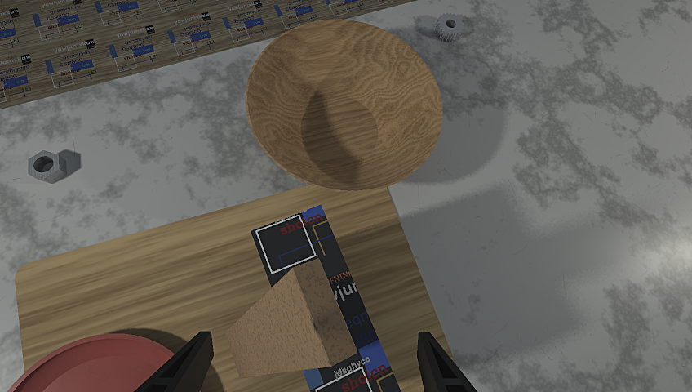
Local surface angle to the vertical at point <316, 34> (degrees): 32
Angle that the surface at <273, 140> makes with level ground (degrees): 51
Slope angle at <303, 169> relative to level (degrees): 50
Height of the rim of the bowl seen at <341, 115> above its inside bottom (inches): 2.3
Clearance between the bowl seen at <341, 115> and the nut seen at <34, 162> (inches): 7.3
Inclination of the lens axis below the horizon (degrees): 70
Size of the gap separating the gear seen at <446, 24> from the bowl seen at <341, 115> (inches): 4.3
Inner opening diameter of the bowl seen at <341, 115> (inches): 7.1
